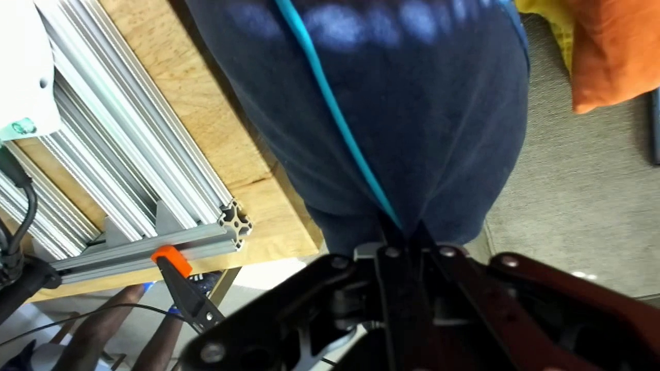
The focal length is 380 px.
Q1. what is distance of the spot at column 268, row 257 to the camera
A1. around 16.3 in

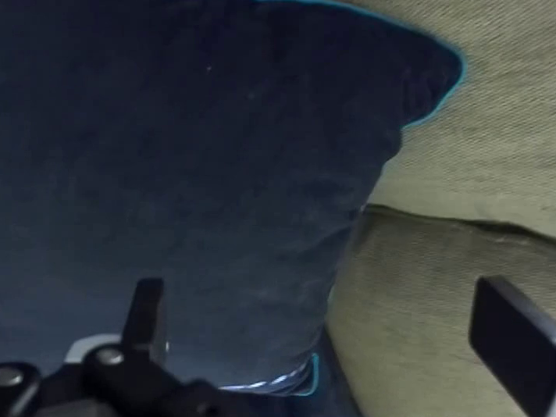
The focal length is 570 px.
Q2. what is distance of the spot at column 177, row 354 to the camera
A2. around 19.3 in

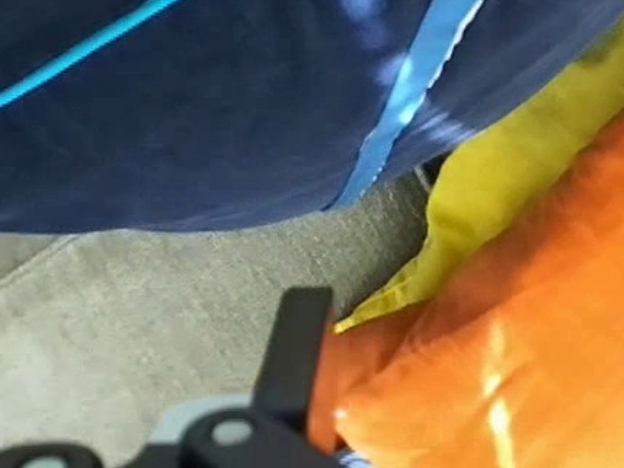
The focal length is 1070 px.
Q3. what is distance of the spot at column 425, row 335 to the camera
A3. around 22.2 in

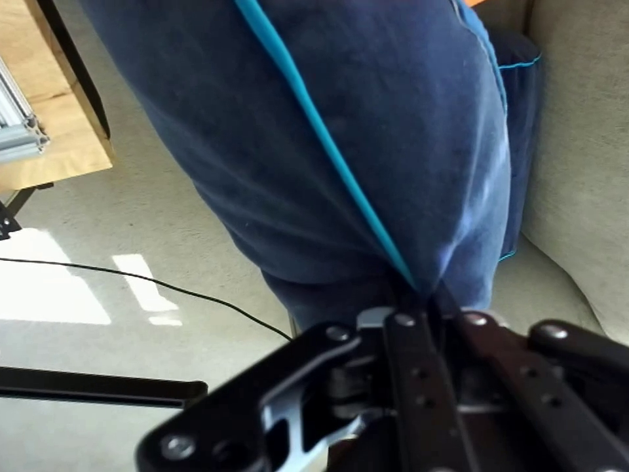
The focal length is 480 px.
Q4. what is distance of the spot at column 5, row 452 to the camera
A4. around 85.2 in

